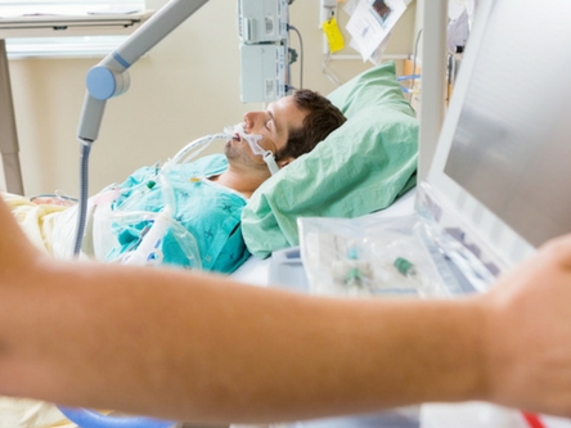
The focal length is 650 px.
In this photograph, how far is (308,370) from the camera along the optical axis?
0.35 metres

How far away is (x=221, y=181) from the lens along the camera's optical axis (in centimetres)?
227

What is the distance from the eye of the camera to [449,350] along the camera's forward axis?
1.18 ft

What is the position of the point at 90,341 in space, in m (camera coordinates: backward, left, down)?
(-0.33, 0.10, 0.07)

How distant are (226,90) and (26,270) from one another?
3074mm

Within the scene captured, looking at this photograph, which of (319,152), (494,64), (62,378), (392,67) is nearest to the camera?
(62,378)

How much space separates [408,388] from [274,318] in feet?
0.28

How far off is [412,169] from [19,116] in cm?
267

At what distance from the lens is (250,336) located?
34 centimetres

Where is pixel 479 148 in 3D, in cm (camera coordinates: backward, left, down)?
(-72, -21, -7)

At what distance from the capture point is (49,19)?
2.66 meters

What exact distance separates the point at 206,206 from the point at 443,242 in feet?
3.64

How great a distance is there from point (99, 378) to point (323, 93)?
303 centimetres

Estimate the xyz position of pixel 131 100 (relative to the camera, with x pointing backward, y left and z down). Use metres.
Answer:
(-3.35, 0.80, -0.59)

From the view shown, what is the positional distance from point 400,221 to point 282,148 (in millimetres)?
1451

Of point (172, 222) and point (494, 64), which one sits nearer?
point (494, 64)

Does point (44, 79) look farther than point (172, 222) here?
Yes

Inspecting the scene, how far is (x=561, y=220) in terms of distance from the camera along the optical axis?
540mm

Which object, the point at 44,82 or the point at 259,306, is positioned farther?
the point at 44,82

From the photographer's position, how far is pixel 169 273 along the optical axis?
14.2 inches

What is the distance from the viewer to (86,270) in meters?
0.35

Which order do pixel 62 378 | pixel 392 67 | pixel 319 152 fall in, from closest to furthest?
1. pixel 62 378
2. pixel 319 152
3. pixel 392 67

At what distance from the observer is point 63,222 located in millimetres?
1984
